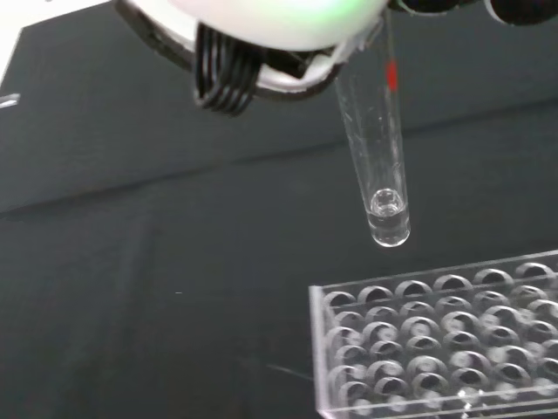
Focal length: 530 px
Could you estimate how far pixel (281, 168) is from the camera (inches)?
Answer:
about 20.2 in
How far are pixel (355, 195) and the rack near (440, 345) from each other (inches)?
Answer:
about 5.9 in
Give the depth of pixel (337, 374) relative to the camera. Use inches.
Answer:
about 14.5 in
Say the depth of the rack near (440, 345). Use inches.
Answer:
about 15.0 in
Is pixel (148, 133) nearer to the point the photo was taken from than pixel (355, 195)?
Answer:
no
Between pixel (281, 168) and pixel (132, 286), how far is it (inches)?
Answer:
about 7.0 in
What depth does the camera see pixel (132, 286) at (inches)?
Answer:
about 19.3 in
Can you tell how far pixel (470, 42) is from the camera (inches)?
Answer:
about 20.9 in
